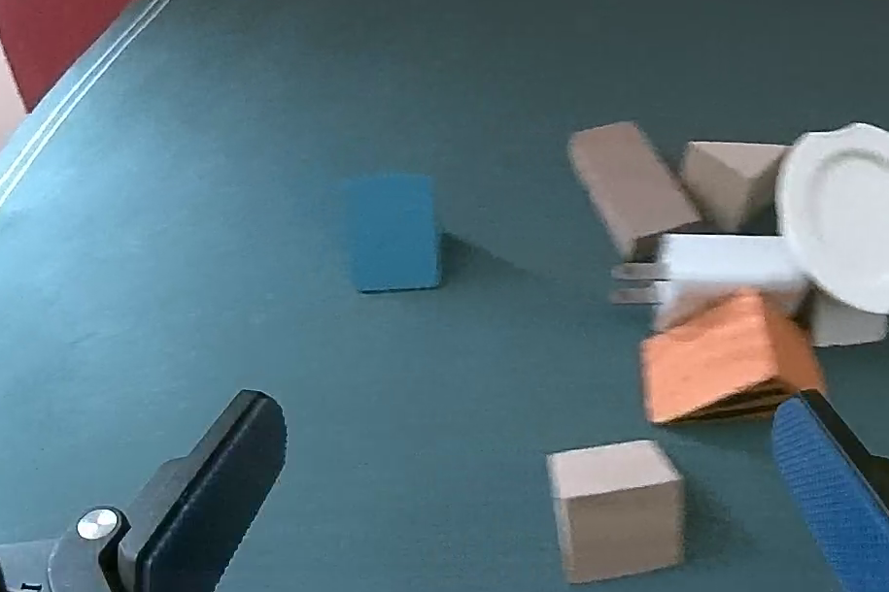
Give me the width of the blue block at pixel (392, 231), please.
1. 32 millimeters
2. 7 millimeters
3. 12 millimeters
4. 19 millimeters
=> 1. 32 millimeters
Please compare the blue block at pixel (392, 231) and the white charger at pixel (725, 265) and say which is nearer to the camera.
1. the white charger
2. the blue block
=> 1. the white charger
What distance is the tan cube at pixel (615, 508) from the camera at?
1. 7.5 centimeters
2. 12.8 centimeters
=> 2. 12.8 centimeters
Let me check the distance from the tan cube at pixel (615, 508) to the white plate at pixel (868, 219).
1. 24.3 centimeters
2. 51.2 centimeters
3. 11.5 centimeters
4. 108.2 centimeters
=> 3. 11.5 centimeters
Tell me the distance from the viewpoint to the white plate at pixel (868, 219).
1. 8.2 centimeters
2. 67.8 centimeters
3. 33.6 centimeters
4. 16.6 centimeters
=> 4. 16.6 centimeters
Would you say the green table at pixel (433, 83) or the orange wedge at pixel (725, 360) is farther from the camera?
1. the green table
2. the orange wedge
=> 1. the green table
